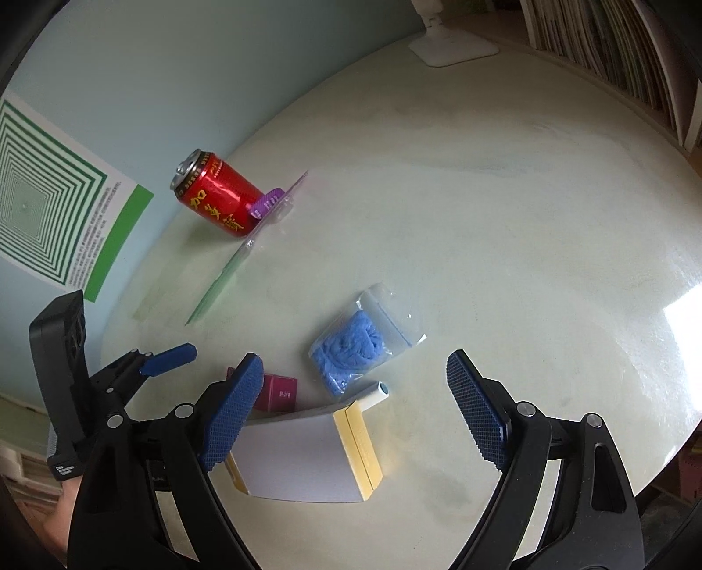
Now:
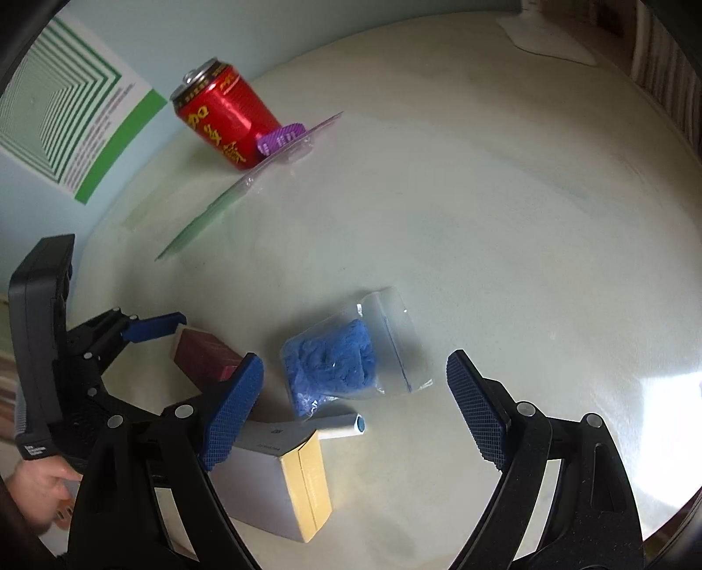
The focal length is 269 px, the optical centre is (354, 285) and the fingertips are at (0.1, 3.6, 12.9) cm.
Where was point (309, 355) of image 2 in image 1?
[331, 346]
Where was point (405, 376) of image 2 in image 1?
[404, 338]
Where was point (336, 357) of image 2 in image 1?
[350, 338]
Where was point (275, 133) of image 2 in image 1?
[261, 200]
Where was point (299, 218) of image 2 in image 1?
[298, 258]
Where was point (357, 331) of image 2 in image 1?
[360, 317]
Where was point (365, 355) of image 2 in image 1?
[371, 333]
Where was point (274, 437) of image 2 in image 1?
[320, 412]
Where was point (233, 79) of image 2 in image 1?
[218, 163]
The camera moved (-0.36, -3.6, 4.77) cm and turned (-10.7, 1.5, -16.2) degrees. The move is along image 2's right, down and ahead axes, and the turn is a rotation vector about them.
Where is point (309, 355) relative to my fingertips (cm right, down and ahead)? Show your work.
In image 1: (331, 346)
Lens distortion: small
Corrected for the turn = (331, 346) rotated by (10.7, -1.5, 16.2) degrees = (316, 286)
Shift in y = 286 - 355 = -69 px
Pixels from centre = 286 - 285 = 1 px
Depth = (focal length · move down - pixels from centre · move ahead) / shift = (269 · (-3.6) - 1 · 4.77) / (-69) = (-968.4 - 4.77) / (-69) = -973.17 / (-69) = 14.1 cm
Right of the camera = (x - centre x) · depth / focal length = (309 - 354) · 14.1 / 269 = -2.4 cm
Down from the camera = (y - centre y) · depth / focal length = (355 - 285) · 14.1 / 269 = 3.7 cm
From the fingertips = (right, down, depth) - fingertips = (-2.4, 3.7, 14.1) - (0.1, 3.6, 12.9) = (-2.5, 0.1, 1.2) cm
Would the fingertips close on that exact spot? maybe
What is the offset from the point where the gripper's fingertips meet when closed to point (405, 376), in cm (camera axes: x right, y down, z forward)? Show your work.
In image 1: (404, 338)
Lens distortion: small
Corrected for the turn = (404, 338) rotated by (10.7, -1.5, 16.2) degrees = (386, 298)
Shift in y = 298 - 376 = -78 px
Pixels from centre = 298 - 285 = 13 px
Depth = (focal length · move down - pixels from centre · move ahead) / shift = (269 · (-3.6) - 13 · 4.77) / (-78) = (-968.4 - 62.01) / (-78) = -1030.41 / (-78) = 13.2 cm
Right of the camera ≈ 2.6 cm
Down from the camera ≈ 4.7 cm
From the fingertips = (right, down, depth) - fingertips = (2.6, 4.7, 13.2) - (0.1, 3.6, 12.9) = (2.5, 1.1, 0.3) cm
Would the fingertips close on that exact spot? maybe
